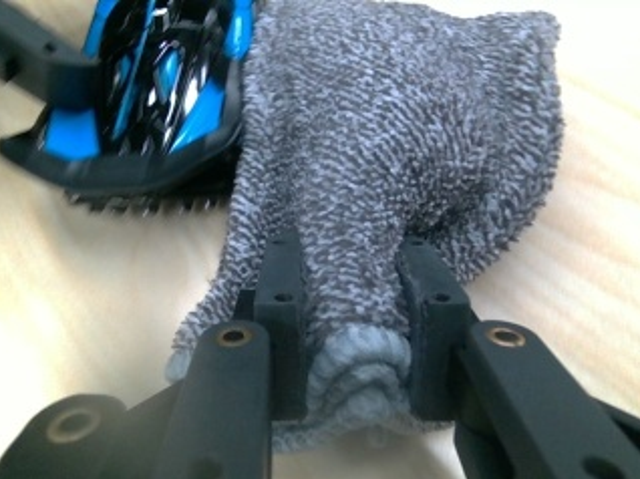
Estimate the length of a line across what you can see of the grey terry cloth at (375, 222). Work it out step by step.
Actual span ~ 6.2 cm
Opposite edges: (235, 186), (498, 254)
Apparent span = sqrt((498 - 235)**2 + (254 - 186)**2) = 272 px
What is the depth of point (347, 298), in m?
0.073
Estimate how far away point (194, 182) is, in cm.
12.7
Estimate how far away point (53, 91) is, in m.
0.124
